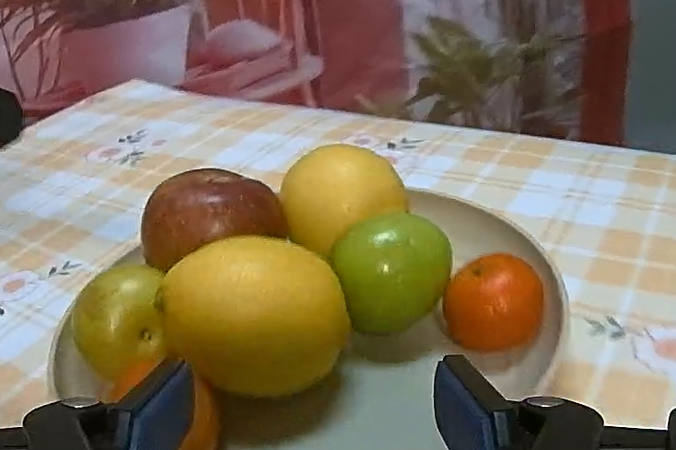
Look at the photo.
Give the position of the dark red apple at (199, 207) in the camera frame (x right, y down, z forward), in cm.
[-4.5, -0.1, 27.1]
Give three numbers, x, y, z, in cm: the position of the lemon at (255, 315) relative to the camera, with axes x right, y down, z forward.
[-1.9, 3.4, 21.7]
